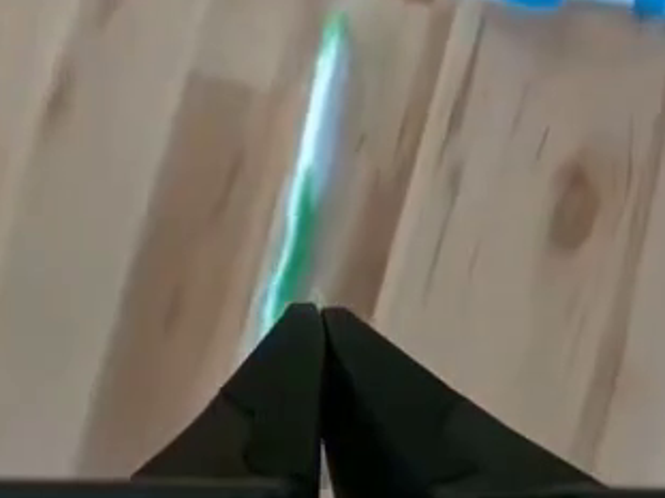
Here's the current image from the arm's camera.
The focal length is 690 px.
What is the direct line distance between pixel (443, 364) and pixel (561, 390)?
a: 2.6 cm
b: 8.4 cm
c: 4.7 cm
c

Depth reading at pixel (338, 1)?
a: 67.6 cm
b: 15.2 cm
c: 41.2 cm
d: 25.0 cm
d

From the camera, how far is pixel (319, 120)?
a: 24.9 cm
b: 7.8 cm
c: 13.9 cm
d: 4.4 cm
a

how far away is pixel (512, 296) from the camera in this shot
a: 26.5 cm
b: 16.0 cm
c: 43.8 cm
a

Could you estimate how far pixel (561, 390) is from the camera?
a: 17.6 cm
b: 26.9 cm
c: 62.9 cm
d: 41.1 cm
b

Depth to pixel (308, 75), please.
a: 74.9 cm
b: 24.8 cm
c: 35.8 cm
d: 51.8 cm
b

